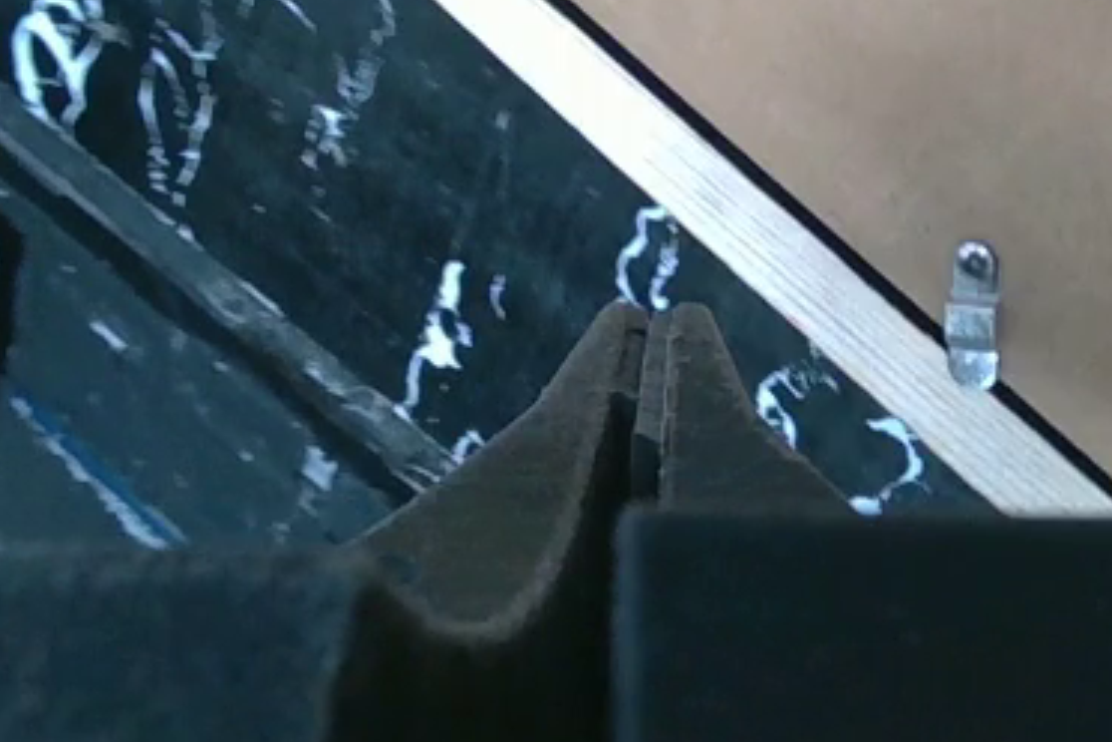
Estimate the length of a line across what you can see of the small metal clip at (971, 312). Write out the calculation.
True span ~ 2.2 cm
Endpoints: (971, 240), (971, 387)
Apparent span = 387 - 240 = 147 px
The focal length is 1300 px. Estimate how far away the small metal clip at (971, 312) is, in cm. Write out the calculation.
Depth = focal length * true span / apparent span = 1300 * 2.2 / 147 = 19.5 cm
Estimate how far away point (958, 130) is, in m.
0.198
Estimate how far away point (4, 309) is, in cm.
36.5
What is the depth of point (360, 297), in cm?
29.0
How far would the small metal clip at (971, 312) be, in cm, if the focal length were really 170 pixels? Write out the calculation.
Depth = focal length * true span / apparent span = 170 * 2.2 / 147 = 2.5 cm
